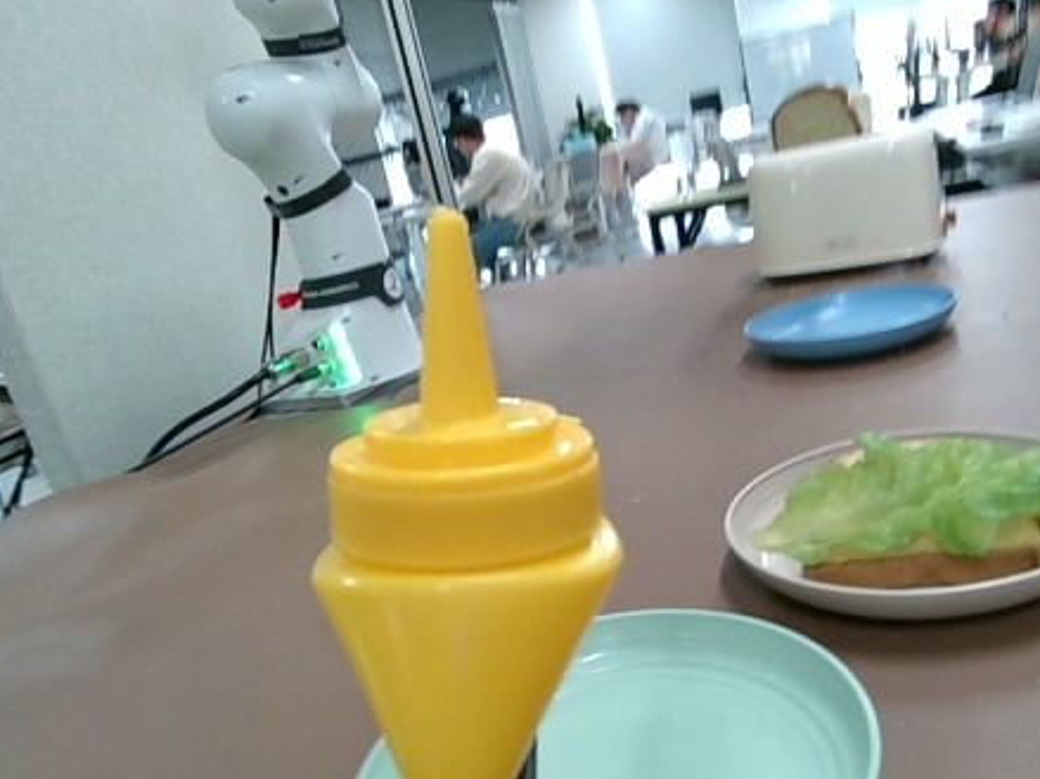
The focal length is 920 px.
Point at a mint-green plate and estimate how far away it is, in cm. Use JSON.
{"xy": [704, 730], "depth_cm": 37.3}
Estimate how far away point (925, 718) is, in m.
0.357
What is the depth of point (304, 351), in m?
1.139
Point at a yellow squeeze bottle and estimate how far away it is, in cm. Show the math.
Position in the image: (467, 564)
Edges: (312, 569), (572, 651)
Span in pixels = sqrt((572 - 312)**2 + (651 - 569)**2) = 273 px
Real span ~ 3.7 cm
Depth = focal length * real span / span in pixels = 920 * 3.7 / 273 = 12.5 cm
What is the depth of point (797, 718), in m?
0.362
